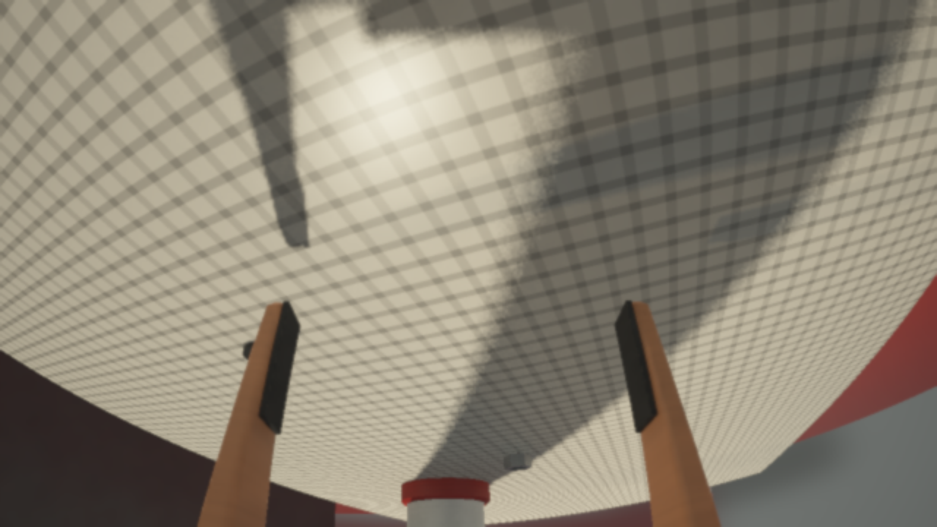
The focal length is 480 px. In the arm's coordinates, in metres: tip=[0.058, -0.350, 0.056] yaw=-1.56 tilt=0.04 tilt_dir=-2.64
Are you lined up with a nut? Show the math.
Nut: pixel (517, 461)
Going straight down, the gripper lands at: (456, 256)
Offset right in the image ≈ 0.044 m
Offset up in the image ≈ -0.246 m
Image right, in the arm's axes = (cos(yaw), sin(yaw)) = (cos(-1.56), sin(-1.56)) = (0.011, -1.000)
Image up, in the arm's axes = (-sin(yaw), cos(yaw)) = (1.000, 0.011)
Move = offset right × image right + offset up × image up = 0.044 × (0.011, -1.000) + (-0.246) × (1.000, 0.011) = (-0.246, -0.047) m
Target = tip + move = (0.058, -0.350) + (-0.246, -0.047) = (-0.188, -0.397) m
Distance to move = √((-0.246)² + (-0.047)²) = 0.250 m
Lined up (within 0.02 m)? 0.250 ≥ 0.02, so no
